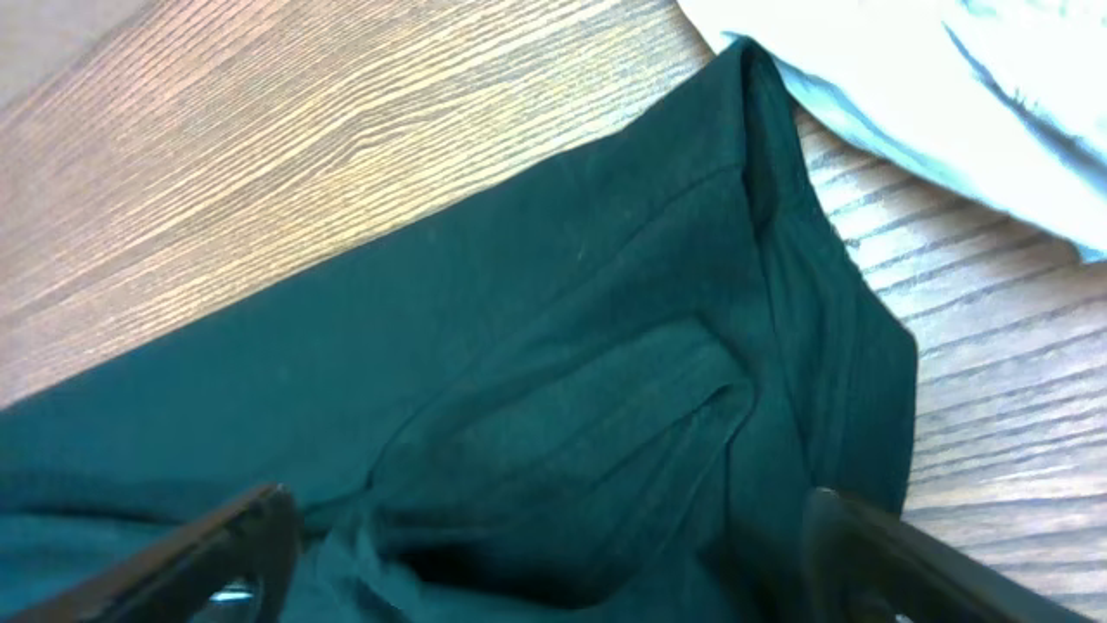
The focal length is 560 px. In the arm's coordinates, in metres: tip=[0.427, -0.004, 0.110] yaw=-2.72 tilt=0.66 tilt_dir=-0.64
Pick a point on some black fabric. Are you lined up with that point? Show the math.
Black fabric: at (550, 395)
Going straight down, the gripper lands at: (660, 450)
Error right in the image ≈ -0.040 m
Error up in the image ≈ 0.018 m
Image right, in the arm's axes = (cos(yaw), sin(yaw)) = (cos(-2.72), sin(-2.72)) = (-0.912, -0.409)
Image up, in the arm's axes = (-sin(yaw), cos(yaw)) = (0.409, -0.912)
Move = error right × image right + error up × image up = -0.040 × (-0.912, -0.409) + 0.018 × (0.409, -0.912) = (0.044, 0.000) m
New position = tip + move = (0.427, -0.004) + (0.044, 0.000) = (0.471, -0.004) m
Distance to move = √(0.044² + 0.000²) = 0.044 m
Lined up (within 0.02 m)? 0.044 ≥ 0.02, so no
